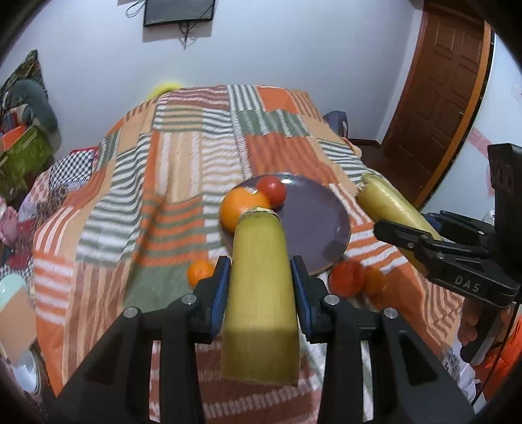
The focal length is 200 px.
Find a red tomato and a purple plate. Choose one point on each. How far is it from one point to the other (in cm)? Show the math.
Red tomato: pixel (269, 184), depth ≈ 29.2 cm
Purple plate: pixel (314, 218), depth ≈ 30.4 cm
Gap across the image ≈ 8.7 cm
Depth gap = 30.4 - 29.2 = 1.2 cm
Straight-line distance = sqrt(gap across the image^2 + depth gap^2) = sqrt(8.7^2 + 1.2^2) = 8.8 cm
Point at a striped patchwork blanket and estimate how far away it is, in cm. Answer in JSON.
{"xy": [118, 218], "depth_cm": 26.1}
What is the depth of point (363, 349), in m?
0.160
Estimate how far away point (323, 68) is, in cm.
118.7
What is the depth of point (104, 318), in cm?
14.8
